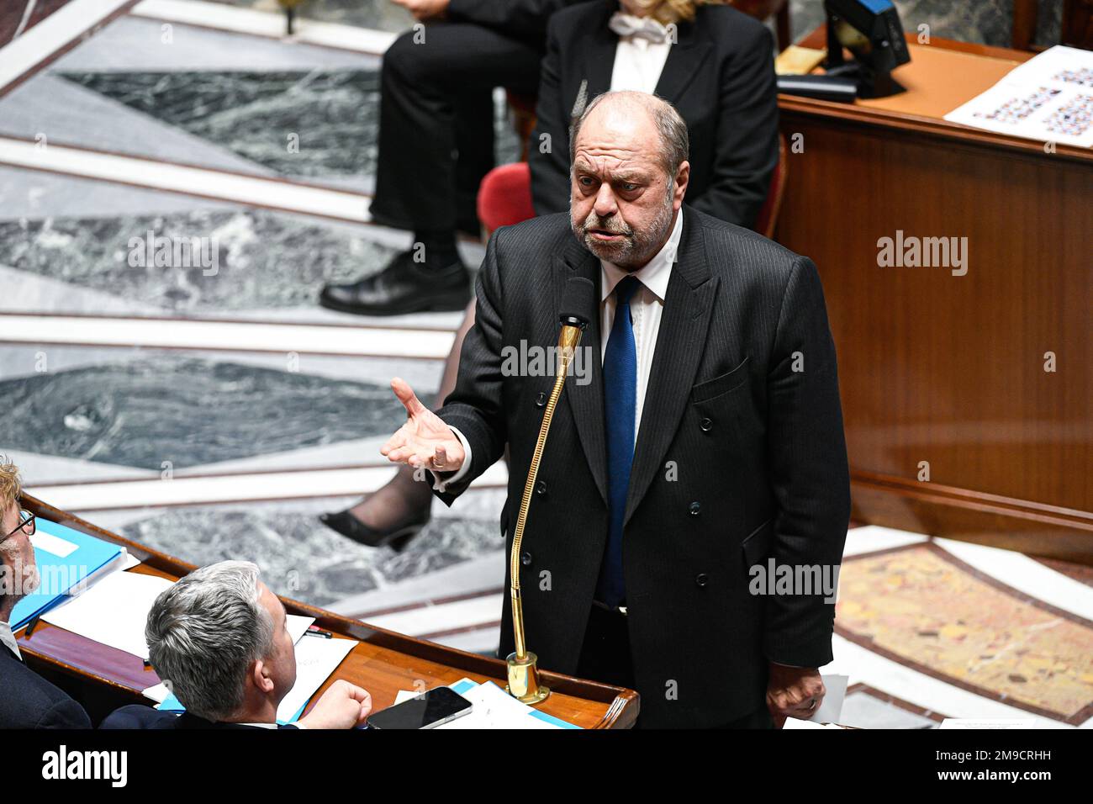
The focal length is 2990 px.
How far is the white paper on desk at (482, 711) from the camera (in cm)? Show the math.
Edges: (394, 701), (576, 727)
True size ≈ 29.2 cm
Size in pixels = sqrt((576 - 394)^2 + (727 - 701)^2) = 184 px
Depth = focal length * true size / size in pixels = 2990 * 29.2 / 184 = 474.5 cm
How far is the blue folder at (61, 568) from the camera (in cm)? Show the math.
Edges: (44, 519), (15, 631)
True size ≈ 22.0 cm
Size in pixels = sqrt((44 - 15)^2 + (631 - 519)^2) = 116 px
Depth = focal length * true size / size in pixels = 2990 * 22.0 / 116 = 567.1 cm
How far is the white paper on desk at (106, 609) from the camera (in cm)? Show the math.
Edges: (40, 616), (148, 656)
True size ≈ 21.5 cm
Size in pixels = sqrt((148 - 40)^2 + (656 - 616)^2) = 115 px
Depth = focal length * true size / size in pixels = 2990 * 21.5 / 115 = 559.0 cm
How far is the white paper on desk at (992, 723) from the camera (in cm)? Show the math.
Edges: (940, 723), (1035, 723)
True size ≈ 13.4 cm
Size in pixels = 1035 - 940 = 95 px
Depth = focal length * true size / size in pixels = 2990 * 13.4 / 95 = 421.7 cm
